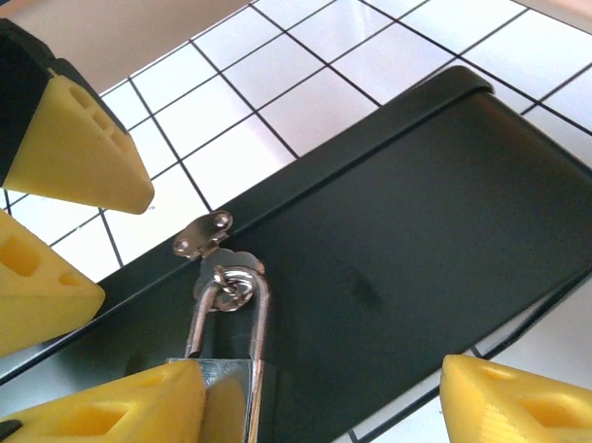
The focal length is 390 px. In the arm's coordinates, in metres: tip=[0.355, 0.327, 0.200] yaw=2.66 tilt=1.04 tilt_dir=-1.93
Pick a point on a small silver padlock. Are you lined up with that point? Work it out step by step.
Small silver padlock: at (227, 441)
Going straight down, the gripper lands at: (327, 387)
Offset right in the image: about -0.021 m
Offset up in the image: about -0.013 m
Image right, in the arm's axes = (cos(yaw), sin(yaw)) = (cos(2.66), sin(2.66)) = (-0.886, 0.463)
Image up, in the arm's axes = (-sin(yaw), cos(yaw)) = (-0.463, -0.886)
Move = offset right * image right + offset up * image up = -0.021 * (-0.886, 0.463) + (-0.013) * (-0.463, -0.886) = (0.025, 0.002) m
Goal = tip + move = (0.355, 0.327) + (0.025, 0.002) = (0.380, 0.329) m
Length of the move = sqrt(0.025^2 + 0.002^2) = 0.025 m
Lined up (within 0.02 m)? 0.025 >= 0.02, so no
